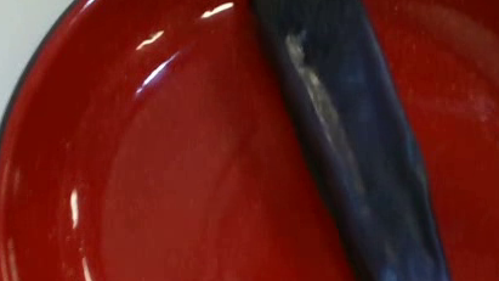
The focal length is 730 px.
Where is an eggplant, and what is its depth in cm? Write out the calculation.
Location: (356, 138)
Edges: (338, 227), (429, 192)
Apparent span = √((429 - 338)² + (227 - 192)²) = 97 px
True span ≈ 3.4 cm
Distance from the camera = focal length · true span / apparent span = 730 · 3.4 / 97 = 25.6 cm
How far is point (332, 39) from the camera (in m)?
0.273
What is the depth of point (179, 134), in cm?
30.7
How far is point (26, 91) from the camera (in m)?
0.286
